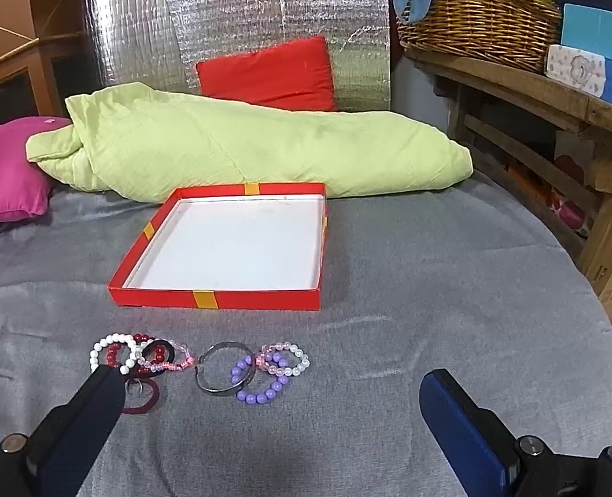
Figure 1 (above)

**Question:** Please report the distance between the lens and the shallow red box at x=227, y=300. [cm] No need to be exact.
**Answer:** About 38 cm.

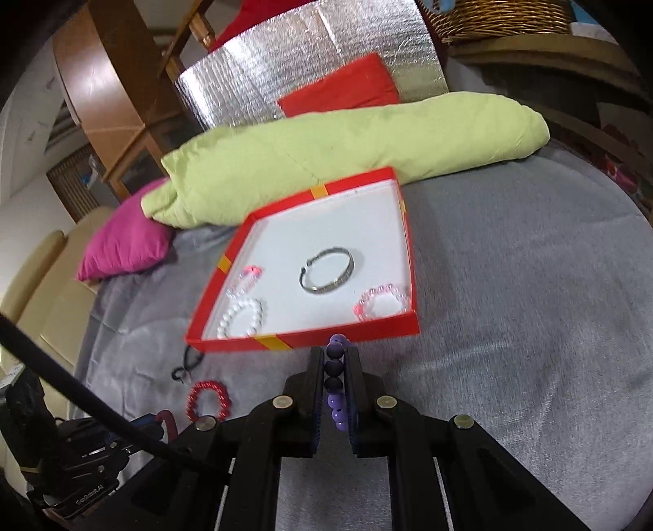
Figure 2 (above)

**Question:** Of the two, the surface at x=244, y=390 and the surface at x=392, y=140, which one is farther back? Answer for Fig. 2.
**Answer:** The surface at x=392, y=140.

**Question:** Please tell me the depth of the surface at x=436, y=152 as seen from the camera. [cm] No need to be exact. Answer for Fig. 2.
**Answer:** About 30 cm.

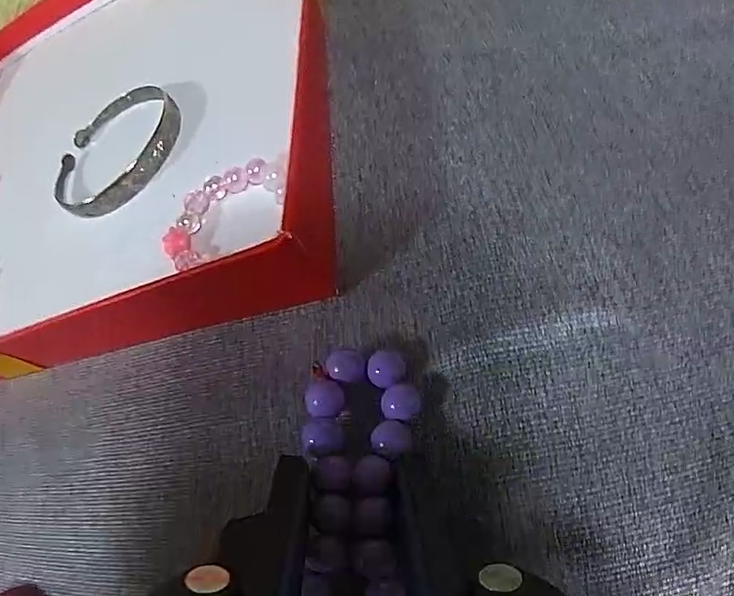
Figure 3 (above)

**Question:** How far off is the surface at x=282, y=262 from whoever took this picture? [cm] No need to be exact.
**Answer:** About 13 cm.

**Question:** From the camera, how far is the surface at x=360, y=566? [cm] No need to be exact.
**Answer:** About 11 cm.

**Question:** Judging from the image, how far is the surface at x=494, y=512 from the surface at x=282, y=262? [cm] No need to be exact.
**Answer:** About 8 cm.

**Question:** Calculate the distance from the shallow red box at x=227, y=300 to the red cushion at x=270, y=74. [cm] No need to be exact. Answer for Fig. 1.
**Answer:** About 83 cm.

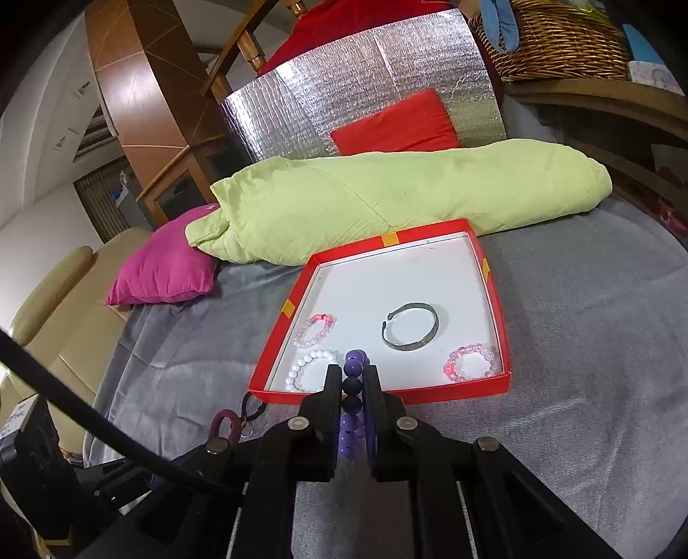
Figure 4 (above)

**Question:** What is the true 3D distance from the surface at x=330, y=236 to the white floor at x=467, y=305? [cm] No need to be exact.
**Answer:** About 25 cm.

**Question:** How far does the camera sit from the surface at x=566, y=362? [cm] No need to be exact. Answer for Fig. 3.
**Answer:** About 12 cm.

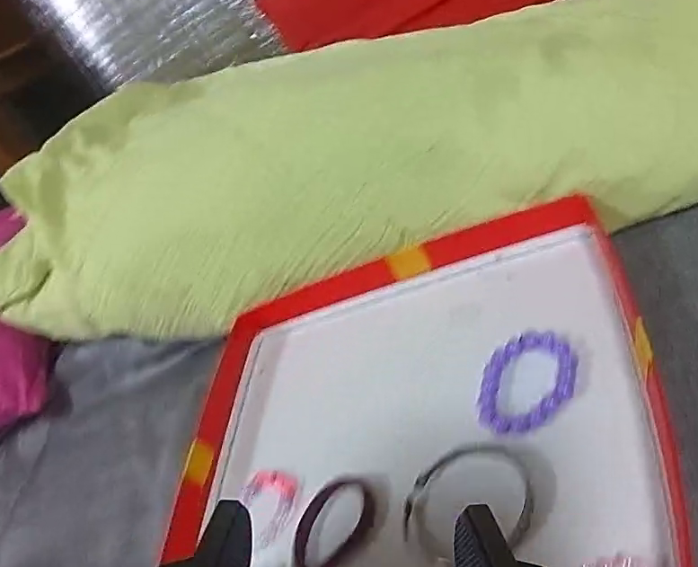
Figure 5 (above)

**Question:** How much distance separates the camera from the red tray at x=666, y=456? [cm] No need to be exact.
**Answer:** About 18 cm.

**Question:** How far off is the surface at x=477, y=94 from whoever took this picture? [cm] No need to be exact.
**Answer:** About 33 cm.

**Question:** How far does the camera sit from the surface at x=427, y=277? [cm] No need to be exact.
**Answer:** About 36 cm.

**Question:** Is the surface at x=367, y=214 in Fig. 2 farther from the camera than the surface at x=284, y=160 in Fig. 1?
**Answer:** No.

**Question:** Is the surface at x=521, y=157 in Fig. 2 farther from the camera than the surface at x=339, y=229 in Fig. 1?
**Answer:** No.

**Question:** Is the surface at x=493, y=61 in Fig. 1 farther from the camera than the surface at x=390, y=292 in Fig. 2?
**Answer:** Yes.

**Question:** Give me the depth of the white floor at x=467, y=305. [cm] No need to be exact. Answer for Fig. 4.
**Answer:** About 26 cm.

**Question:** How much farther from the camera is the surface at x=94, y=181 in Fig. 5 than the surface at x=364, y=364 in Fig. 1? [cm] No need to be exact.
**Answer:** 13 cm.

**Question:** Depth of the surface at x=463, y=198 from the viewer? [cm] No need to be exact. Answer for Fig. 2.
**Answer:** About 28 cm.

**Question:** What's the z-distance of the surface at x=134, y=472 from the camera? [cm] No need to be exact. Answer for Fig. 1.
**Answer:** About 24 cm.

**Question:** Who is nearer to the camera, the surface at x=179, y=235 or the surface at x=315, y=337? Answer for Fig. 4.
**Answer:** The surface at x=315, y=337.

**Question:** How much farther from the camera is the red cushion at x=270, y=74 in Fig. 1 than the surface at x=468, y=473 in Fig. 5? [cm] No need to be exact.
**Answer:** 73 cm.

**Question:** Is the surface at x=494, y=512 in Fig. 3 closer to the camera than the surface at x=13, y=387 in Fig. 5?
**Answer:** Yes.

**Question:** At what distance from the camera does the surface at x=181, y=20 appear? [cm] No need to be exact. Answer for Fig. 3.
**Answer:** About 25 cm.

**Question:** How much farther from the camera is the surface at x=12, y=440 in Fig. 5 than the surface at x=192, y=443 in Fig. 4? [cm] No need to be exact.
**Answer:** 33 cm.

